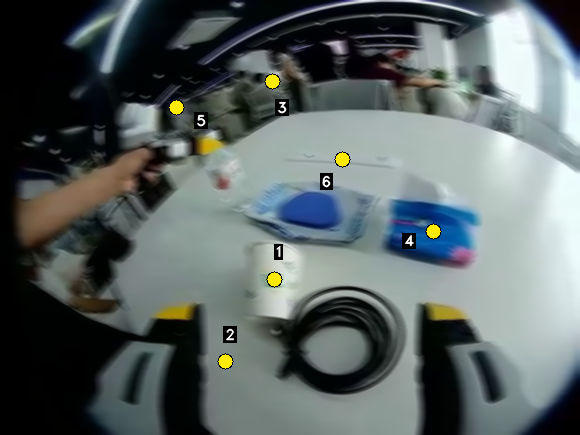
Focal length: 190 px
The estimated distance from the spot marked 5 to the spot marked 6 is 19 feet.
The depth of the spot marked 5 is 12 feet.
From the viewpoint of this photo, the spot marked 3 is 8 feet away.
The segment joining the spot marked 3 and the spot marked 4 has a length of 11 feet.
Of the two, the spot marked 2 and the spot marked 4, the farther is the spot marked 4.
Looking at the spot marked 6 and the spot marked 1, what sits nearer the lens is the spot marked 1.
